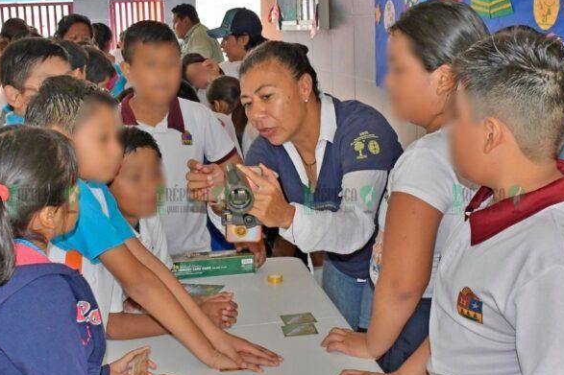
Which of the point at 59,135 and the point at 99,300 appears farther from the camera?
the point at 99,300

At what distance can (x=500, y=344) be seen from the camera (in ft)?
4.01

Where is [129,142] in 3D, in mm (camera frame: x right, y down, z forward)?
(-458, -135, 2334)

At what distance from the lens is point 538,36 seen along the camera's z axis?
1.26 m

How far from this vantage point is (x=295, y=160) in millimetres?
2315

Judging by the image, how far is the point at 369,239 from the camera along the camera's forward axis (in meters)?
2.11

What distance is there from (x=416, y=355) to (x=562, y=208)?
486 mm

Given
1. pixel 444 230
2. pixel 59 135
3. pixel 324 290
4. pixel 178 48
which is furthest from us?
pixel 178 48

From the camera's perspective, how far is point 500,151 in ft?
4.03

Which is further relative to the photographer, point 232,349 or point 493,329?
point 232,349

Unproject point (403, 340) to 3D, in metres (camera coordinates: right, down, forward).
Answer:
(0.28, 0.36, 1.81)

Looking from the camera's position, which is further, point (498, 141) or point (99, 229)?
point (99, 229)

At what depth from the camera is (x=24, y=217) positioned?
130 cm

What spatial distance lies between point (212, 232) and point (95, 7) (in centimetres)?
1058

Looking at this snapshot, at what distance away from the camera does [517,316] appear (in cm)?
114

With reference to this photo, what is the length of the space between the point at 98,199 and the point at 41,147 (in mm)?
521

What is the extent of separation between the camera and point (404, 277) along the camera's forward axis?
157cm

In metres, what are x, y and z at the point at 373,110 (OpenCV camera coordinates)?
(0.26, -0.22, 2.25)

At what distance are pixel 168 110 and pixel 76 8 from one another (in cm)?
1052

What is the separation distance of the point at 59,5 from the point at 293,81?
46.7ft

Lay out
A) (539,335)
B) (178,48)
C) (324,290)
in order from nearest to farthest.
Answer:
1. (539,335)
2. (324,290)
3. (178,48)

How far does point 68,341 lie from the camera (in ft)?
4.09

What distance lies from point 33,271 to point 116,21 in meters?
15.4
